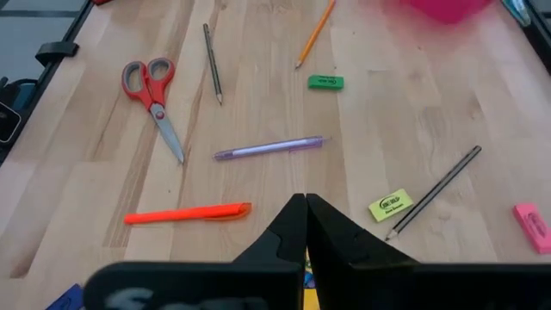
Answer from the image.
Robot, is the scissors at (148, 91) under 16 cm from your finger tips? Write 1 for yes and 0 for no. 0
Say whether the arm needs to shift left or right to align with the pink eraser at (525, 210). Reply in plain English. In the photo, the pink eraser at (525, 210) is found to the right of the gripper.
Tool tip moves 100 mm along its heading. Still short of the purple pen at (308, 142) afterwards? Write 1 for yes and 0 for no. 1
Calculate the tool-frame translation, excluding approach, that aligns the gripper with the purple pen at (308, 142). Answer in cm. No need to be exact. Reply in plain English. To center the purple pen at (308, 142) on the tool axis, the gripper moves 3 cm right and 5 cm down.
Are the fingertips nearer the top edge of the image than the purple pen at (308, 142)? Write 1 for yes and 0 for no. 0.
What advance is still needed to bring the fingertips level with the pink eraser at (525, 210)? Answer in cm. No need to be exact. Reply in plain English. Along the gripper's pointing direction, the pink eraser at (525, 210) lies ahead of the fingertips by 15 cm.
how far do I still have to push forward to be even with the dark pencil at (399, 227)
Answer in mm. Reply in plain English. Counting only the direction the gripper points, the dark pencil at (399, 227) is ahead of the jaw tips by 148 mm.
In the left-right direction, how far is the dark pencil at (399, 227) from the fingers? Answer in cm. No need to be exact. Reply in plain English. Lining my fingers up with the dark pencil at (399, 227) takes a sideways move of 12 cm right.
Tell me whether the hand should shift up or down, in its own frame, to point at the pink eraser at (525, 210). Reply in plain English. In the gripper frame, the vertical direction toward the pink eraser at (525, 210) is down.
